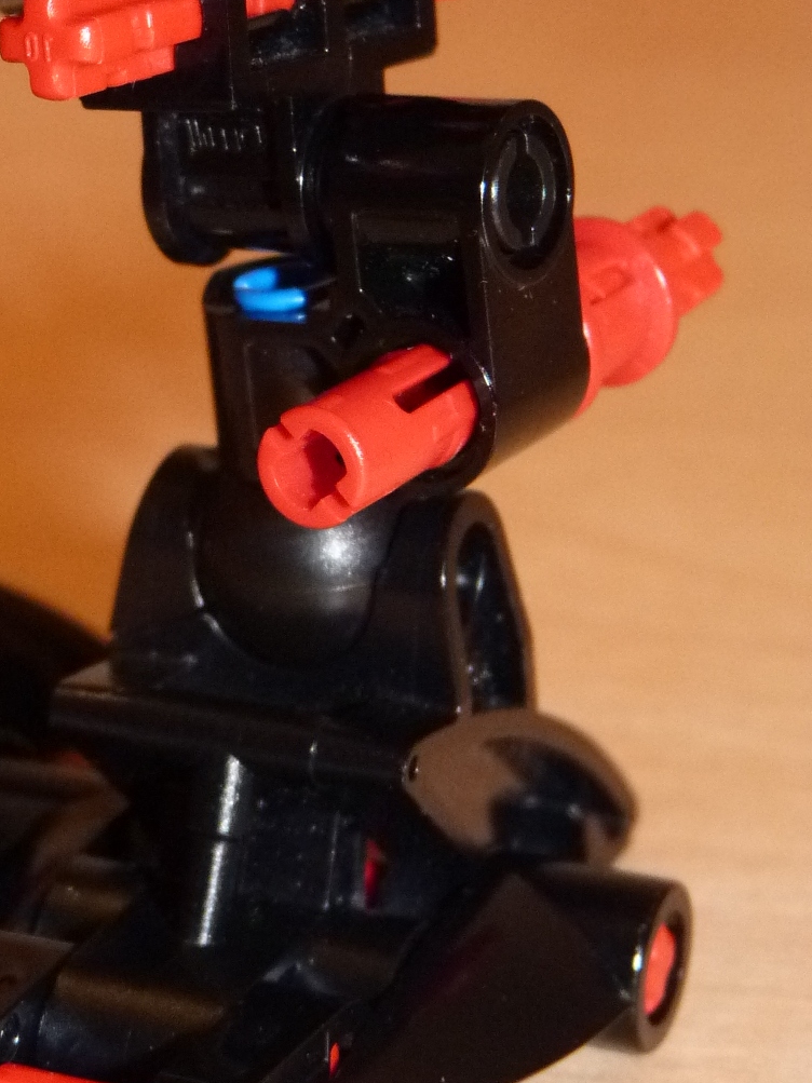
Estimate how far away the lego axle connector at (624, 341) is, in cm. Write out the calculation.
Edge pixels: (279, 512), (715, 224)
True size ~ 2.2 cm
Apparent size = sqrt((715 - 279)**2 + (512 - 224)**2) = 523 px
Focal length ~ 4980 px
Distance = focal length * true size / apparent size = 4980 * 2.2 / 523 = 20.9 cm
